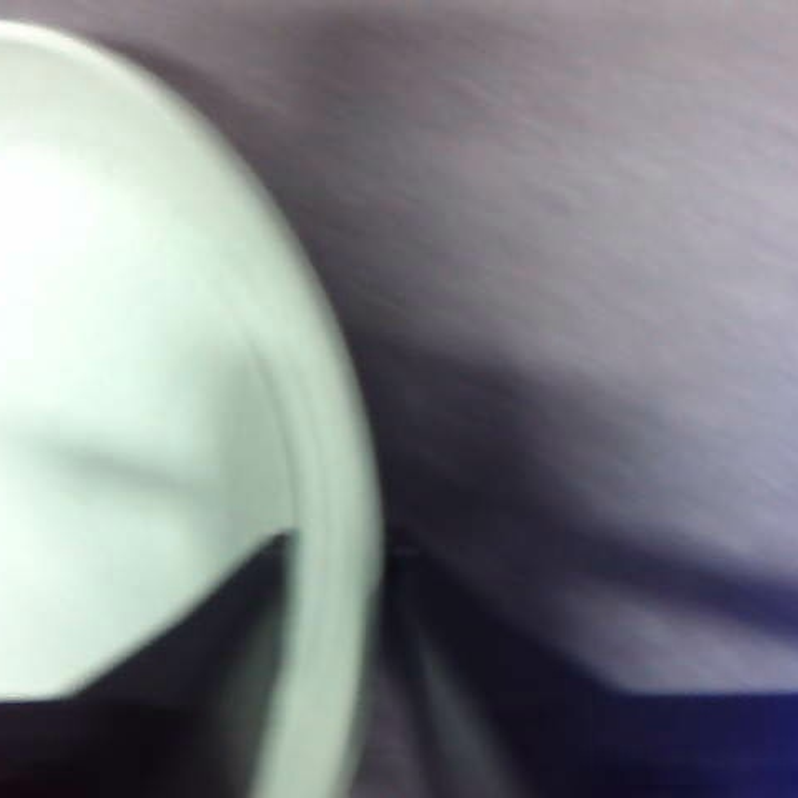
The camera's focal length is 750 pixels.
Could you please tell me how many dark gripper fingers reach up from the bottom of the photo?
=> Two
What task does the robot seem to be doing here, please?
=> Handling a pale round dish
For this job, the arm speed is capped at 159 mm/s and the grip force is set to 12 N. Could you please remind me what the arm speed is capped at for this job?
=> 159 mm/s
Which way is the green plate at pixel (44, 366) from the hand, and how far along each of the hand's axes?
=> 0.066 m to the left / 0.019 m up / 0.046 m forward.
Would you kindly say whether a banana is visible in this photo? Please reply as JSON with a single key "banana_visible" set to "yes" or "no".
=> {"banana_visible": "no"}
